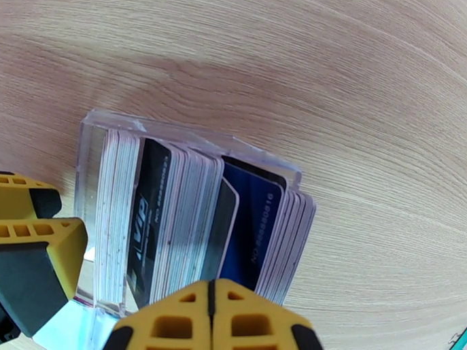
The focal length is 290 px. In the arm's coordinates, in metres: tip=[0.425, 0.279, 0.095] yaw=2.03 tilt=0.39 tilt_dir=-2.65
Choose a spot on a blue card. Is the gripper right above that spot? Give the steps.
Blue card: pixel (257, 222)
Spot straight below the gripper: (214, 272)
Offset right in the image ≈ 0.015 m
Offset up in the image ≈ 0.024 m
Image right, in the arm's axes = (cos(yaw), sin(yaw)) = (cos(2.03), sin(2.03)) = (-0.443, 0.896)
Image up, in the arm's axes = (-sin(yaw), cos(yaw)) = (-0.896, -0.443)
Move = offset right × image right + offset up × image up = 0.015 × (-0.443, 0.896) + 0.024 × (-0.896, -0.443) = (-0.028, 0.003) m
Goal = tip + move = (0.425, 0.279) + (-0.028, 0.003) = (0.397, 0.282) m
Length of the move = √((-0.028)² + 0.003²) = 0.028 m
Lined up (within 0.02 m)? 0.028 ≥ 0.02, so no
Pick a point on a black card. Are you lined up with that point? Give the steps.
Black card: pixel (226, 222)
Spot straight below the gripper: (214, 272)
Offset right in the image ≈ 0.005 m
Offset up in the image ≈ 0.022 m
Image right, in the arm's axes = (cos(yaw), sin(yaw)) = (cos(2.03), sin(2.03)) = (-0.443, 0.896)
Image up, in the arm's axes = (-sin(yaw), cos(yaw)) = (-0.896, -0.443)
Move = offset right × image right + offset up × image up = 0.005 × (-0.443, 0.896) + 0.022 × (-0.896, -0.443) = (-0.022, -0.005) m
Goal = tip + move = (0.425, 0.279) + (-0.022, -0.005) = (0.403, 0.274) m
Length of the move = √((-0.022)² + (-0.005)²) = 0.023 m
Lined up (within 0.02 m)? 0.023 ≥ 0.02, so no
